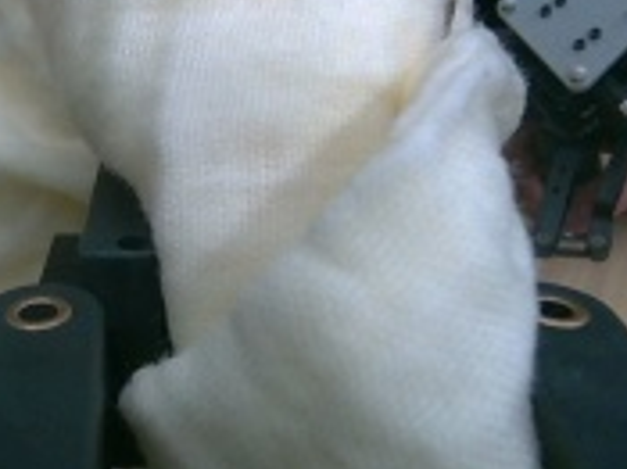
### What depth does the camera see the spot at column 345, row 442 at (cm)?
From the viewpoint of this photo, the spot at column 345, row 442 is 6.9 centimeters away.

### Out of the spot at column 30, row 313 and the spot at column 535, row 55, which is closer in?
Out of the spot at column 30, row 313 and the spot at column 535, row 55, closest to the camera is the spot at column 30, row 313.

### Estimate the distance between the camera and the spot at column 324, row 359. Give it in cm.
The depth of the spot at column 324, row 359 is 6.9 centimeters.

